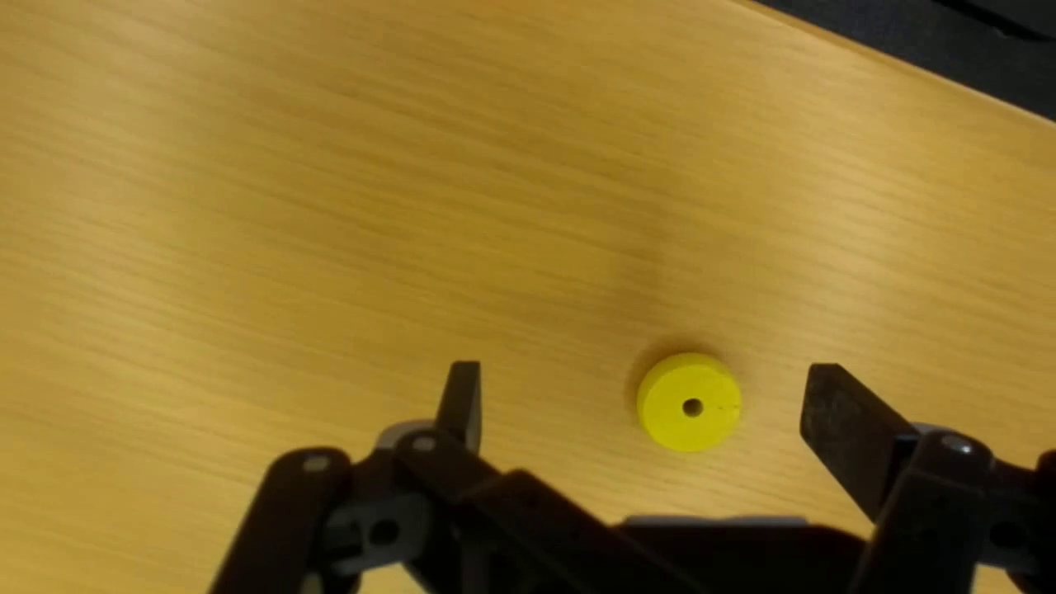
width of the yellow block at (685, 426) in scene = 38 mm
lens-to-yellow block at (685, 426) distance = 219 mm
